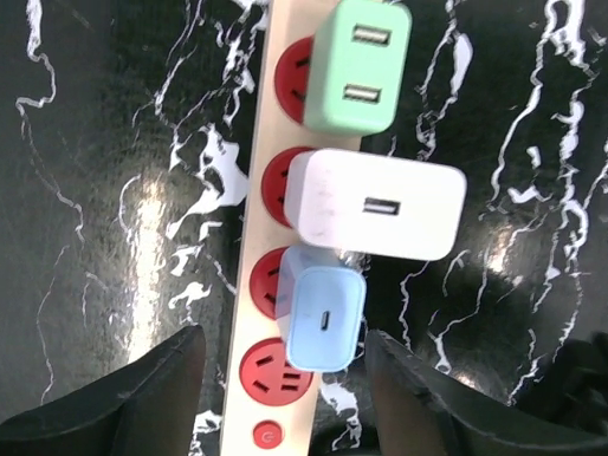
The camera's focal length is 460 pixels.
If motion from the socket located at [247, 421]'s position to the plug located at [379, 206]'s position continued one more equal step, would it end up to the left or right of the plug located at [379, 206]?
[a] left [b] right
[b] right
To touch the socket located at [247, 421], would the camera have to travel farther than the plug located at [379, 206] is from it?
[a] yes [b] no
[a] yes
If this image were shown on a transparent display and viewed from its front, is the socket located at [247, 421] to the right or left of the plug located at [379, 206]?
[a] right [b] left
[b] left
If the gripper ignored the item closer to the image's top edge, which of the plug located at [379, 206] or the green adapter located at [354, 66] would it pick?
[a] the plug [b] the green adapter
[a] the plug
